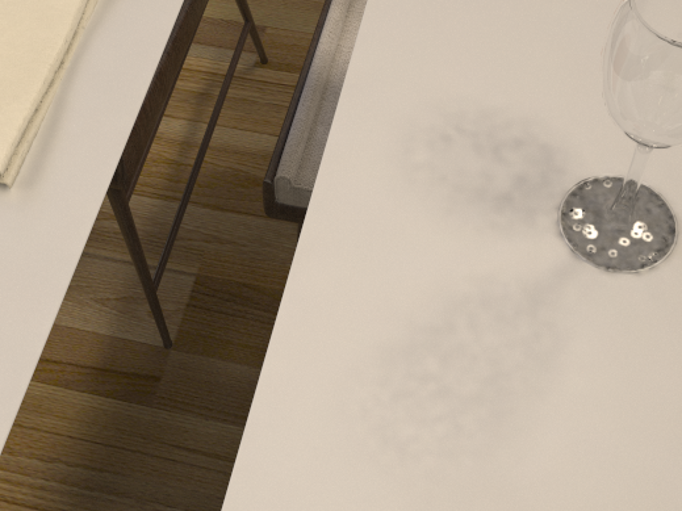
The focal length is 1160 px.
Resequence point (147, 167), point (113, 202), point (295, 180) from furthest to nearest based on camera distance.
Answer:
point (147, 167) > point (113, 202) > point (295, 180)

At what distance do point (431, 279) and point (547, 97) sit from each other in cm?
19

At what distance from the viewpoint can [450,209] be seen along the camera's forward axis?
857mm

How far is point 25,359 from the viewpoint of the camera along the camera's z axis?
2.60 ft

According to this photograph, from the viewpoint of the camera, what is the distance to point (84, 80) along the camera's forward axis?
3.02 feet

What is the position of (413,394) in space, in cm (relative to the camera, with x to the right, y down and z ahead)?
(5, 9, 78)

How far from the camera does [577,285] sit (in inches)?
32.4

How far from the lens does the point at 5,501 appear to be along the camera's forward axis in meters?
1.53

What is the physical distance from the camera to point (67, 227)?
2.79 feet

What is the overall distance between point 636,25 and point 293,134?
62 centimetres

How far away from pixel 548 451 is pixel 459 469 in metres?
0.06

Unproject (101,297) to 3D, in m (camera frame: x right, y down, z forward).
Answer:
(-0.35, 0.06, 1.69)

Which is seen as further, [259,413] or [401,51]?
[401,51]

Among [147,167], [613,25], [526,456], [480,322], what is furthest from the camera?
[147,167]

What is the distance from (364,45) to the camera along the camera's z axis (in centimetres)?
94

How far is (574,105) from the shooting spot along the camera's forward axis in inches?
35.7

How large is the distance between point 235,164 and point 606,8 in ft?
3.07

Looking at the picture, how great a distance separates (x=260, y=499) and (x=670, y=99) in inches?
13.7

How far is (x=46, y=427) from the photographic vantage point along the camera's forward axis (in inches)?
62.3

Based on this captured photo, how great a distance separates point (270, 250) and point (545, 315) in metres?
0.95

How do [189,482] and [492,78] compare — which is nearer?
[492,78]

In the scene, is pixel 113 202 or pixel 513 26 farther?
pixel 113 202

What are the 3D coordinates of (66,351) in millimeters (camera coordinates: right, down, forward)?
(-390, 136, 1642)
